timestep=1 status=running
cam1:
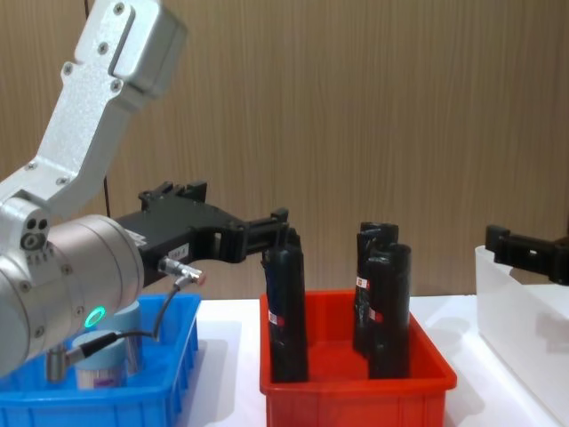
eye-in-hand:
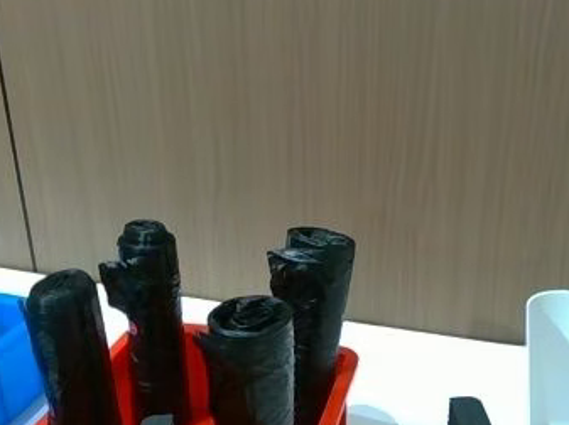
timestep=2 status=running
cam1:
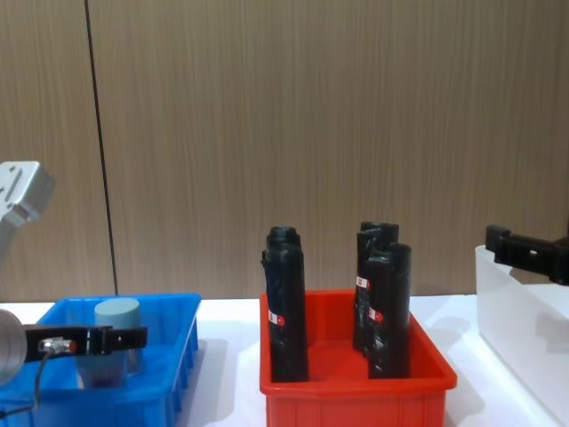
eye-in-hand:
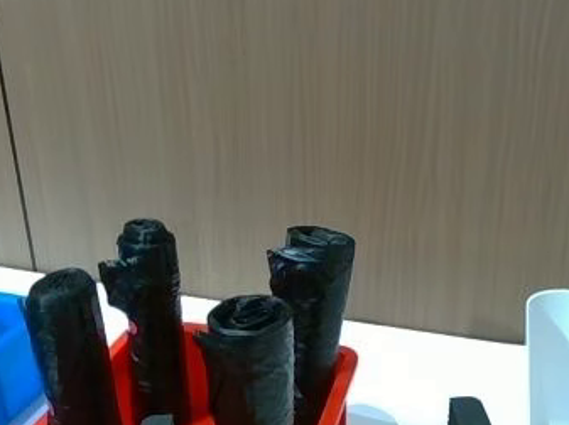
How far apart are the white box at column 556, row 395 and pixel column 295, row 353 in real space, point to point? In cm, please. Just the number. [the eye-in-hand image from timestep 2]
19.8
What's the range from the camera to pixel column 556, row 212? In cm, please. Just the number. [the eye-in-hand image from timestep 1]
55.4
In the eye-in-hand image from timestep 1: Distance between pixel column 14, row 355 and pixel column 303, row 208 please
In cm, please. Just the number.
27.9
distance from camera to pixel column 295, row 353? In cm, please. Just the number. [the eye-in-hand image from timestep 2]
43.8
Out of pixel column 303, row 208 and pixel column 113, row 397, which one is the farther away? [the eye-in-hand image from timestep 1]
pixel column 303, row 208
